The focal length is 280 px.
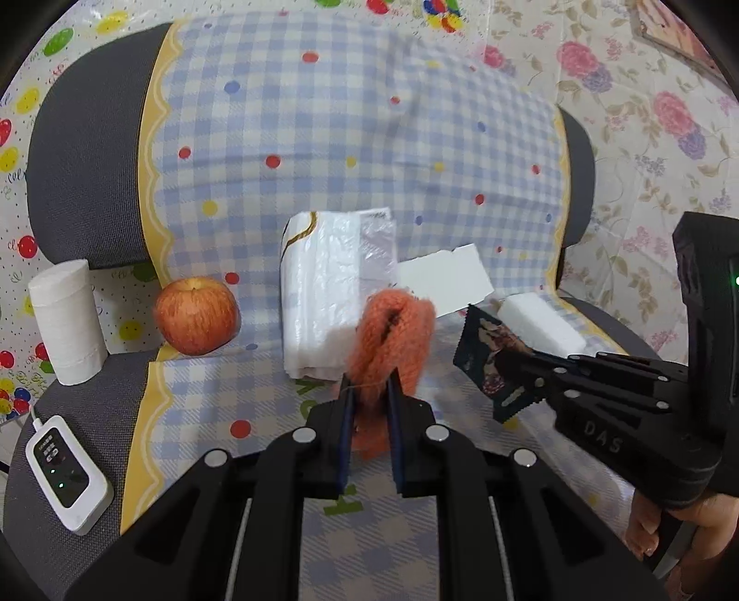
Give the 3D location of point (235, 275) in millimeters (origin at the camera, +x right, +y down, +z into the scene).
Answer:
(-136, -37, 267)

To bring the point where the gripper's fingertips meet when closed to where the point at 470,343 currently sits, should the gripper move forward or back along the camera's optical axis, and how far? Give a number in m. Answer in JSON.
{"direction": "forward", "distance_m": 0.060}

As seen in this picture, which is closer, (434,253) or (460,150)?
(460,150)

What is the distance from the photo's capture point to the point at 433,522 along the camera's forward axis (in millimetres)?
127

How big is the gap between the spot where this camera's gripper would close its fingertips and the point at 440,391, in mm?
113

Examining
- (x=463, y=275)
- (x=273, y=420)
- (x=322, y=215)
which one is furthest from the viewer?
(x=463, y=275)

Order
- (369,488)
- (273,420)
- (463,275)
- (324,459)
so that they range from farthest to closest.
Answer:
1. (463,275)
2. (273,420)
3. (369,488)
4. (324,459)

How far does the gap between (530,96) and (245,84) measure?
1.339ft

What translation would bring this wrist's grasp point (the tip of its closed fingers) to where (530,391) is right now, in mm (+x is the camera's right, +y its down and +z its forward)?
(91, 10, 6)

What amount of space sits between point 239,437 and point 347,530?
0.097 m

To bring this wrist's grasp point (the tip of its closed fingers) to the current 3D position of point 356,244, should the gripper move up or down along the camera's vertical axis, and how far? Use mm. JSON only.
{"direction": "up", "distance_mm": 85}

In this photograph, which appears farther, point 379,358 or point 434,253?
point 434,253

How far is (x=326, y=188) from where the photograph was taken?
24.3 cm

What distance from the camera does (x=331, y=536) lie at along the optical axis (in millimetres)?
120

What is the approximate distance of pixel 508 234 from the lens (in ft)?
1.201

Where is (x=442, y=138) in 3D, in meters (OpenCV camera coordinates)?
(0.084, -0.195, 0.271)

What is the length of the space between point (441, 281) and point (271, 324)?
0.669 feet

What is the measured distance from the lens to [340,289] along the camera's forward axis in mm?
205

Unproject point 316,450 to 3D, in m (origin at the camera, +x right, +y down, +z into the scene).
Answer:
(-0.014, 0.039, 0.072)

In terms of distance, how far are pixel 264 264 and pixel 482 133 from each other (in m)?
0.304

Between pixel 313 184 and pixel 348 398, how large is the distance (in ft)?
0.676

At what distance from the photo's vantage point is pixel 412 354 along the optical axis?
120 millimetres

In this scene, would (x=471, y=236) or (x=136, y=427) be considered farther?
(x=471, y=236)

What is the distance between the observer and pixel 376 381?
0.360 feet

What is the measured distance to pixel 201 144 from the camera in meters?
0.184

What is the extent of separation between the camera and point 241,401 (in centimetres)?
19.6

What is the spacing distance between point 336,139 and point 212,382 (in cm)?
23.8
